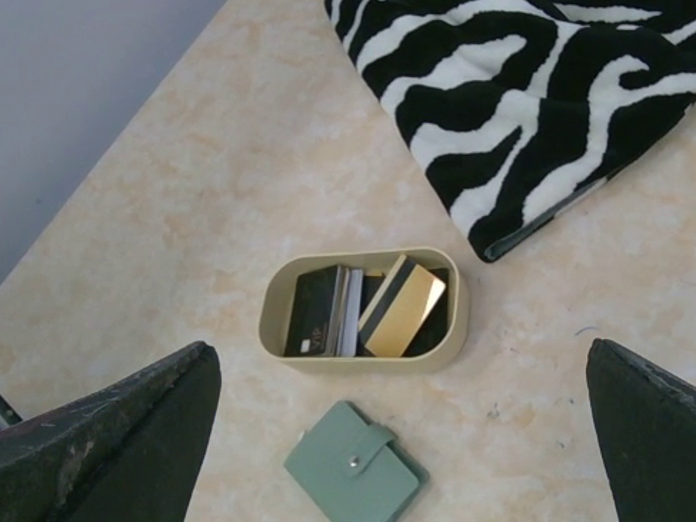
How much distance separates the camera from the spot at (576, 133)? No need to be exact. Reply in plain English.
I'd estimate 523 mm.

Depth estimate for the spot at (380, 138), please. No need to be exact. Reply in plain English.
Around 666 mm.

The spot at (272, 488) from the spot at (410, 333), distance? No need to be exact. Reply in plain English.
Approximately 180 mm.

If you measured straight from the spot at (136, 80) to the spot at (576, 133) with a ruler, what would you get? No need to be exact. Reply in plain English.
Looks like 661 mm.

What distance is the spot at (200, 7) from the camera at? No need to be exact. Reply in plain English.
953 mm or so.

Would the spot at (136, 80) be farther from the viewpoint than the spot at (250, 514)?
yes

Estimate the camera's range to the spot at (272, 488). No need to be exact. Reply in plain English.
Approximately 541 mm.

